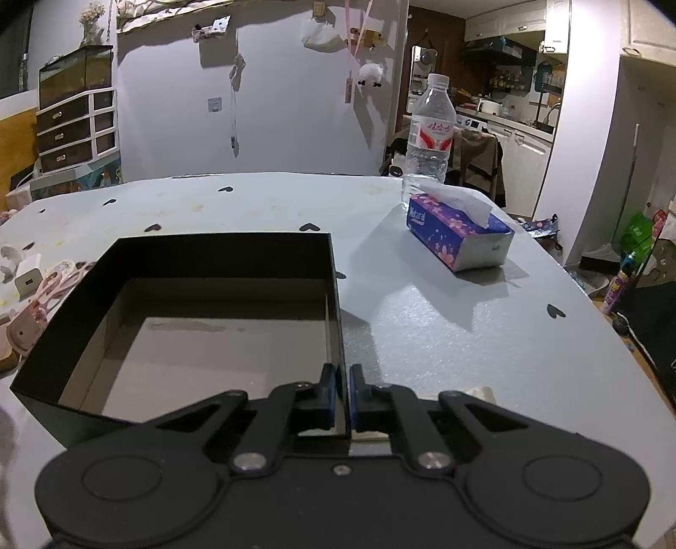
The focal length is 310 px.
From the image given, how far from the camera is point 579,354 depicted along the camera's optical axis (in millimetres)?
251

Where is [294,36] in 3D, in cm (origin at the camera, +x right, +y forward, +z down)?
(-18.0, 83.4, -91.8)

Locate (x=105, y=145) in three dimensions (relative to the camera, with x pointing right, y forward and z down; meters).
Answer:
(-0.973, 0.897, -0.600)

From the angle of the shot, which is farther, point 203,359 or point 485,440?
point 203,359

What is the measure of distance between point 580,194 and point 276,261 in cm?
167.8

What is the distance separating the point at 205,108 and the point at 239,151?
234mm

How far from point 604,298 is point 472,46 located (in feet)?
8.544

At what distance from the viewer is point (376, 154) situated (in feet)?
3.751

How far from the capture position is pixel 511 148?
6.038 ft

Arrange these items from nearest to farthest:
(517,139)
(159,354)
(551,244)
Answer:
1. (159,354)
2. (551,244)
3. (517,139)

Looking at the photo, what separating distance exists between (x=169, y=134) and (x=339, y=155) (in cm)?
70.8

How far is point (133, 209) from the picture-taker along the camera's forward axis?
17.84 inches

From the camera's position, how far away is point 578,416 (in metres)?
0.193

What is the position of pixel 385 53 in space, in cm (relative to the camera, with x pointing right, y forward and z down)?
(14.5, 88.5, -86.3)

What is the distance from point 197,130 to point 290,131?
14.99 inches

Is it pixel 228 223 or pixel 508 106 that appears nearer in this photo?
pixel 228 223

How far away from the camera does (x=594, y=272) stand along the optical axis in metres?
1.362

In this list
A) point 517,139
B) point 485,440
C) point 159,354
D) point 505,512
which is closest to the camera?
point 505,512

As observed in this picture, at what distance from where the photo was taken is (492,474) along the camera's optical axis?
0.047 m

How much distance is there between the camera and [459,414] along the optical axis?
7.2 cm

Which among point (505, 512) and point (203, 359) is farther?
point (203, 359)

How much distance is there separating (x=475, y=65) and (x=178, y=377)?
11.891 ft

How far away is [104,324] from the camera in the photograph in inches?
8.30
